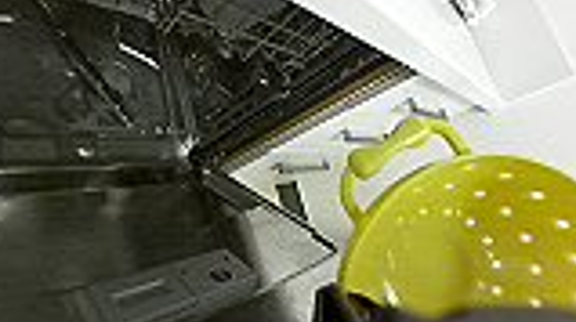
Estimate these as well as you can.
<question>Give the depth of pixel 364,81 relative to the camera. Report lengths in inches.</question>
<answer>24.5</answer>
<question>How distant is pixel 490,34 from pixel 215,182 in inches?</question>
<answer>34.0</answer>
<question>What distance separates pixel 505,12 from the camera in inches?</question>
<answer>35.8</answer>
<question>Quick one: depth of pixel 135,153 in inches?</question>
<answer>33.6</answer>
